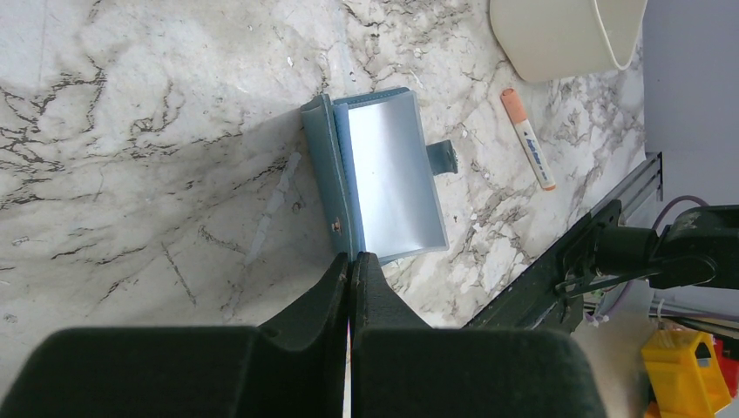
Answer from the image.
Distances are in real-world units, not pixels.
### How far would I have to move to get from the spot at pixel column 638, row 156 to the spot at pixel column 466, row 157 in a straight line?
465 millimetres

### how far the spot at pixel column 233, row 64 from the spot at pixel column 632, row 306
707 millimetres

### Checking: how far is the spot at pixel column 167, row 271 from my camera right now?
161 millimetres

